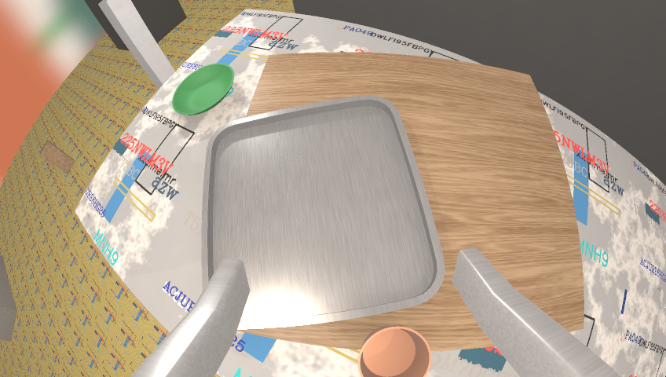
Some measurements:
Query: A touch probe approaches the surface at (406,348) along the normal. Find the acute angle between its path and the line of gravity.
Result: 0 degrees
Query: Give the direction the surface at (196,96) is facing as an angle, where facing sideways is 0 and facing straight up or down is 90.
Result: 89 degrees
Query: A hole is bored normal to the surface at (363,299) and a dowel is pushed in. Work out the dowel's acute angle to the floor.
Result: 90 degrees
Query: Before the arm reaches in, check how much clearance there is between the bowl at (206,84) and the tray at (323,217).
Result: 4.0 cm
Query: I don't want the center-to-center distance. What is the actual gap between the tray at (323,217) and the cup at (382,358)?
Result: 1.3 cm
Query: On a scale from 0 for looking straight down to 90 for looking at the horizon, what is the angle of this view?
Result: 25 degrees
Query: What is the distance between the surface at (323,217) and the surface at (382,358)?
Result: 15.2 cm
